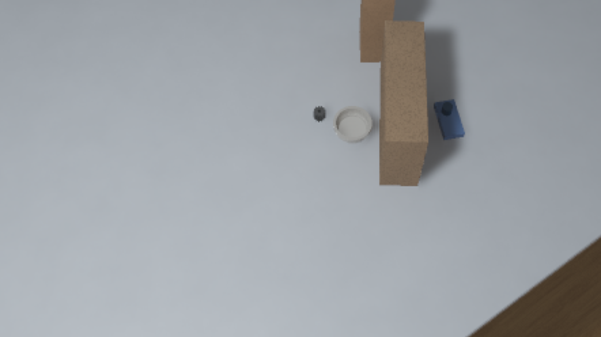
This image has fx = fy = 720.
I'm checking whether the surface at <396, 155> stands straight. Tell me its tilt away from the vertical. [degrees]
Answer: 0
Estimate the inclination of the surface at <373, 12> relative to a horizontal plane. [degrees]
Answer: 90
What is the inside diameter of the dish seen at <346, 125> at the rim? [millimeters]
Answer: 55
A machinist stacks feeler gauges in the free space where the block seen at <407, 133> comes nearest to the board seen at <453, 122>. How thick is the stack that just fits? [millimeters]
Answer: 30
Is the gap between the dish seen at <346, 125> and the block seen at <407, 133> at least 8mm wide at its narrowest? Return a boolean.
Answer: true
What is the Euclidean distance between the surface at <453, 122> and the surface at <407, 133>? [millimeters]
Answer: 194
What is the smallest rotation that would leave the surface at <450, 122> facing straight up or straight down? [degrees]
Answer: 1
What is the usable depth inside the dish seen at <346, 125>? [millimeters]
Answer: 20
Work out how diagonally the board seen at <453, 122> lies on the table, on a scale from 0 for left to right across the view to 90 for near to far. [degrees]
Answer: 81
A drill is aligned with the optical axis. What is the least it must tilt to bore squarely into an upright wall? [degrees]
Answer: 65
